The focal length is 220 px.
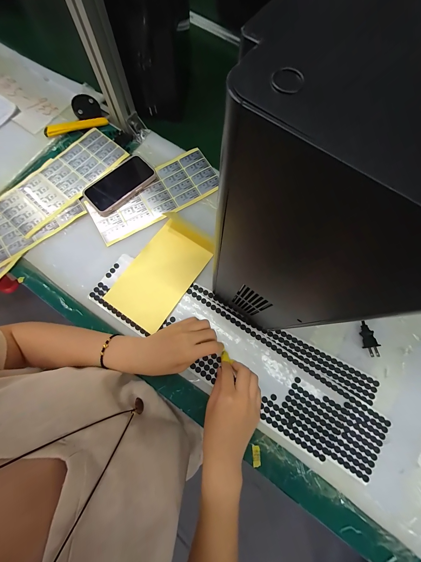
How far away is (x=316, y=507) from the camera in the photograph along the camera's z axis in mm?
339

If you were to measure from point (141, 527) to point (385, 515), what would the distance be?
385 millimetres

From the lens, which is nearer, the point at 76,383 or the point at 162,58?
the point at 76,383

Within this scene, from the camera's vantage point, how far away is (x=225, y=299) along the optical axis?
41.2 cm

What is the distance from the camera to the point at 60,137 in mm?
499

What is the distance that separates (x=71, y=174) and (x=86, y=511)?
1.819ft

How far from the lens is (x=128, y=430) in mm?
255

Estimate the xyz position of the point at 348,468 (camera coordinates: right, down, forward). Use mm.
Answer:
(220, 298, 345)

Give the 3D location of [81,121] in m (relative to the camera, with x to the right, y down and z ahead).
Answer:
(-0.299, -0.370, 0.501)

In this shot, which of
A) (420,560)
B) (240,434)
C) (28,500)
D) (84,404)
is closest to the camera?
(28,500)

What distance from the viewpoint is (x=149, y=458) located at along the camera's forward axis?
24.3cm

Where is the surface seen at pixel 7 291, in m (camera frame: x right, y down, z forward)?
(-1.055, 0.056, 1.126)

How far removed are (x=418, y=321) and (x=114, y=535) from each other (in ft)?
1.739

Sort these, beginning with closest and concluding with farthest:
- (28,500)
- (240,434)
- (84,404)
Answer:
(28,500) → (84,404) → (240,434)

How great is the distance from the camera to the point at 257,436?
1.181ft

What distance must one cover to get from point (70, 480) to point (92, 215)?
42.5 cm

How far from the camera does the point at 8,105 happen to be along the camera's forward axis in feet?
1.677

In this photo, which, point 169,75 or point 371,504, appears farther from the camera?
point 169,75

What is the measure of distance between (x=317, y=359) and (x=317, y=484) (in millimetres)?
188

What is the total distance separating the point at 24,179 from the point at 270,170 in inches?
20.50

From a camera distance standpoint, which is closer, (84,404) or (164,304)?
(84,404)

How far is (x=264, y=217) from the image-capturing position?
14.94 inches

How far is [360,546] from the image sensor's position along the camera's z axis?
0.325m
